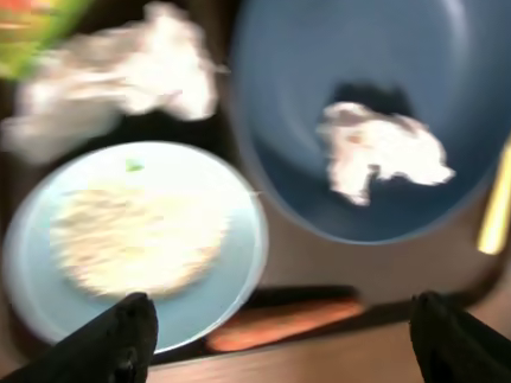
**How far from the tips of my gripper is the crumpled tissue? (Unit: m)**
0.133 m

**Break down the path from the hand to the green-and-orange wrapper into its three gripper-frame parts. (Unit: m)**
0.121 m to the left, 0.066 m up, 0.111 m forward

**Up-down offset from the TCP line to the carrot, per the wrist camera? (Unit: m)**
0.142 m down

